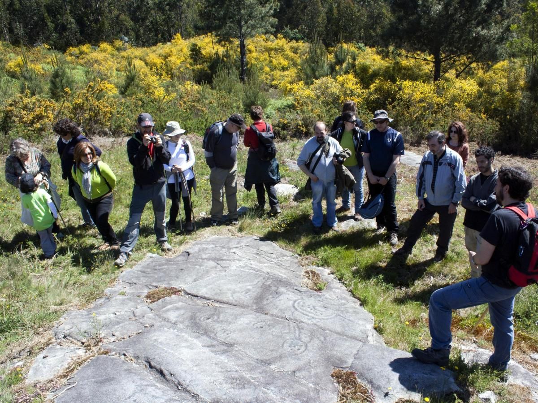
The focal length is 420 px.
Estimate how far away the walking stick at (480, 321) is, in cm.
416.8
